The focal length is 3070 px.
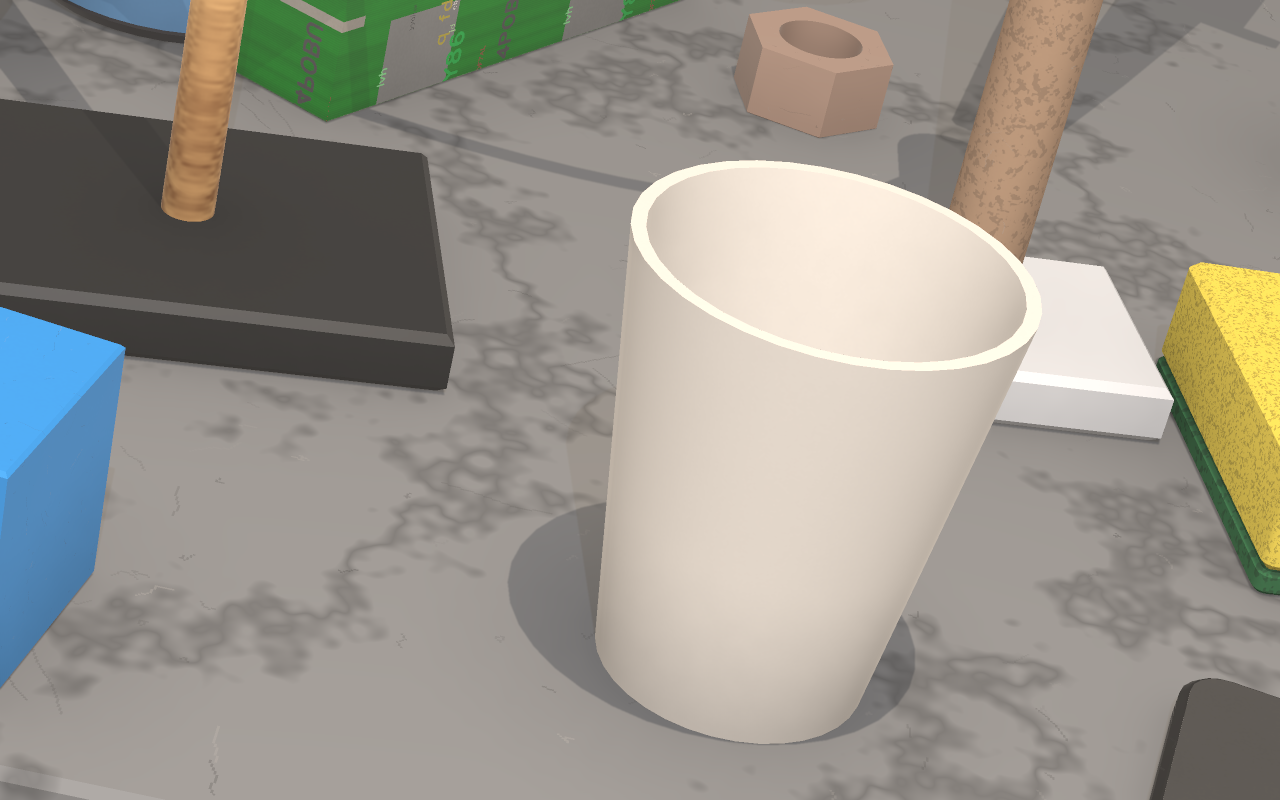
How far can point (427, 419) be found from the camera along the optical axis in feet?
2.254

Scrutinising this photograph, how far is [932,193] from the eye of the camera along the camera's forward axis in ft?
2.772

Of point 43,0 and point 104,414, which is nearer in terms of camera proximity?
point 104,414

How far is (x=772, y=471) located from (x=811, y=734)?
0.233ft

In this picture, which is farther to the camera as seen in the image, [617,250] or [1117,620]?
[617,250]

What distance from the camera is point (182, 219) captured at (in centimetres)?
71.1

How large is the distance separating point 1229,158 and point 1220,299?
0.173 metres

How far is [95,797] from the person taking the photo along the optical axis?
554 millimetres

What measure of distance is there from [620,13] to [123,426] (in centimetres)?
28.9

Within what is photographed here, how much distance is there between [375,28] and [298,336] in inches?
5.69

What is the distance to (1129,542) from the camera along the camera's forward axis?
70.4 cm

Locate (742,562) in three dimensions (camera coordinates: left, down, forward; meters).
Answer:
(-0.019, 0.031, 0.579)

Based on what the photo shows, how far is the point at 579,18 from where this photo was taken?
2.894 feet

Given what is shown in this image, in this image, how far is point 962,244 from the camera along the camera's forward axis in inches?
23.98

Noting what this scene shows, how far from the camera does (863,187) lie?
616 mm

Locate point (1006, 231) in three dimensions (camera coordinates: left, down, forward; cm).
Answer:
(-8.8, -4.0, 73.6)

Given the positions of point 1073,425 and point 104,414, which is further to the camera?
point 1073,425
